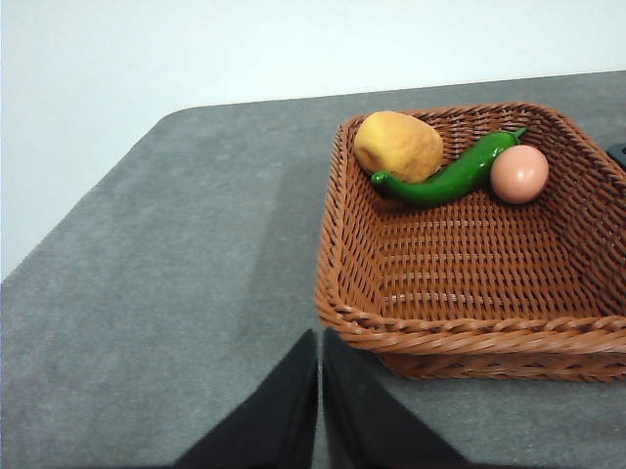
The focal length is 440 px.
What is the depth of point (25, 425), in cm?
24.6
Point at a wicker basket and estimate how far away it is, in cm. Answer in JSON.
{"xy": [476, 285], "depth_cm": 29.4}
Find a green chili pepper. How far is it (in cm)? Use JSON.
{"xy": [464, 175], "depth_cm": 37.0}
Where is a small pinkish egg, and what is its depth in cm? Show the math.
Position in the image: (520, 168)
Endpoints: (505, 201), (532, 147)
Size in the image = sqrt((532 - 505)^2 + (201 - 147)^2) = 60 px
True size ≈ 4.8 cm
Distance from the camera = focal length * true size / size in the image = 440 * 4.8 / 60 = 35.2 cm
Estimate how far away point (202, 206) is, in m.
0.437
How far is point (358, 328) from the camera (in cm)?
20.1
